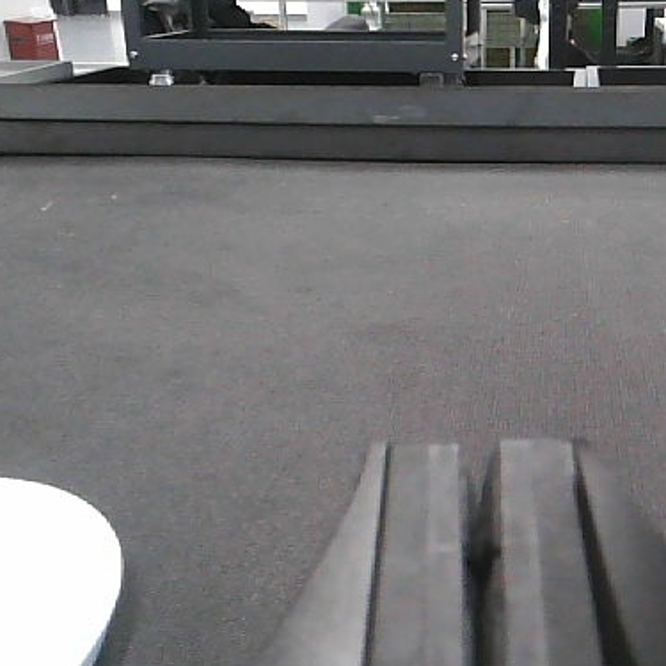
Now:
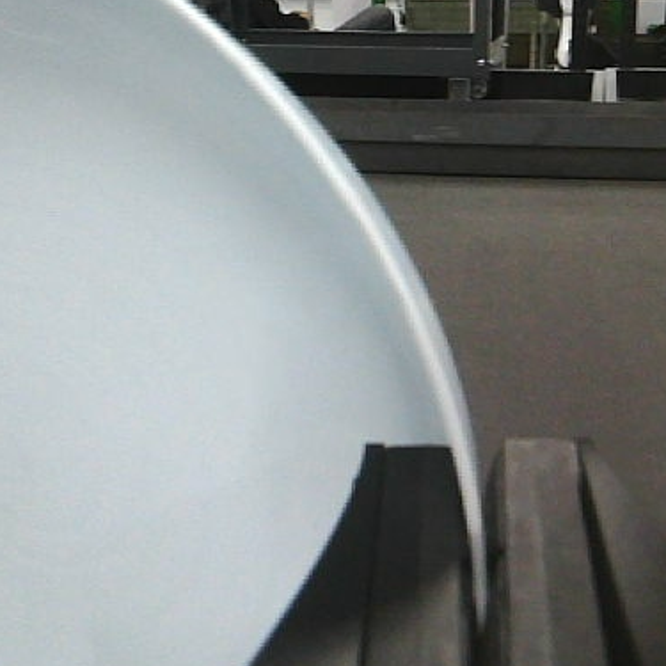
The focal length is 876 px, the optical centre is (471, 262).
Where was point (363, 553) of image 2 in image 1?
on the gripper
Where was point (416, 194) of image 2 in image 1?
[377, 180]
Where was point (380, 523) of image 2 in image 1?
on the gripper
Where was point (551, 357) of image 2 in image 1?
[534, 351]
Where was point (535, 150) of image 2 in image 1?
[513, 133]
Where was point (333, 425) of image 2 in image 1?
out of view
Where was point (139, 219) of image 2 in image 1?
out of view
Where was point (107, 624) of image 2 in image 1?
out of view
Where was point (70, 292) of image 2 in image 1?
out of view
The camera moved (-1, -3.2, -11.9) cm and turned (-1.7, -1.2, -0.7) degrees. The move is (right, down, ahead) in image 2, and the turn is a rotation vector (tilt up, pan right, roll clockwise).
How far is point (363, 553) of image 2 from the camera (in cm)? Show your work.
Same point in image 1: it moves with the camera, so can't triangulate
Depth ≈ 8.5 cm
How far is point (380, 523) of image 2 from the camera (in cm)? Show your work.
Same point in image 1: it moves with the camera, so can't triangulate
Depth ≈ 9.0 cm
